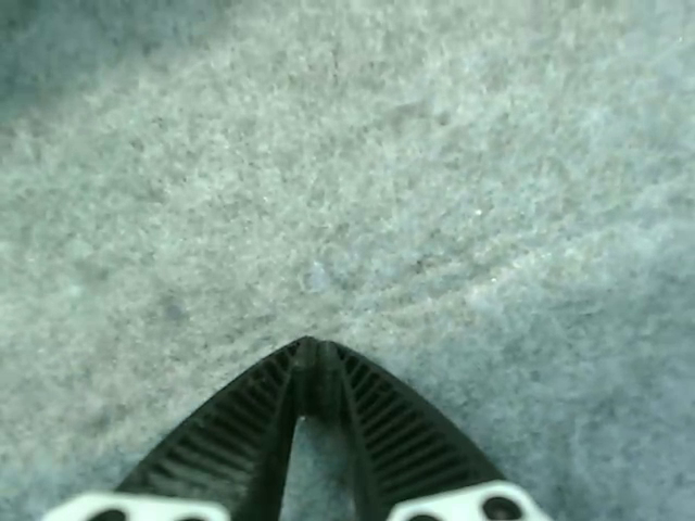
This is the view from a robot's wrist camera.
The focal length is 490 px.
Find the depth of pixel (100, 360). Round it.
Roughly 12 cm from the viewpoint.
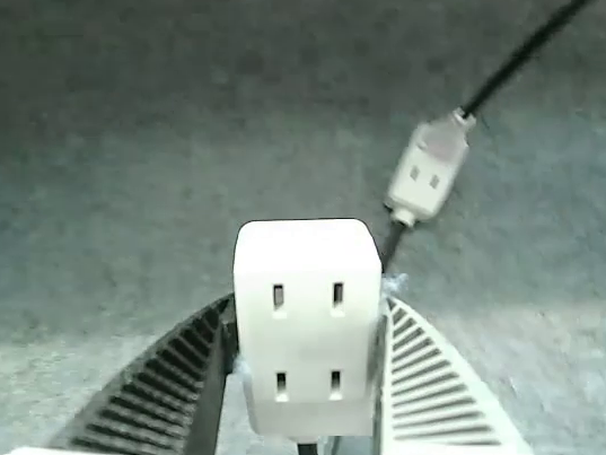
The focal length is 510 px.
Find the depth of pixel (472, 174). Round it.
Roughly 30 cm from the viewpoint.
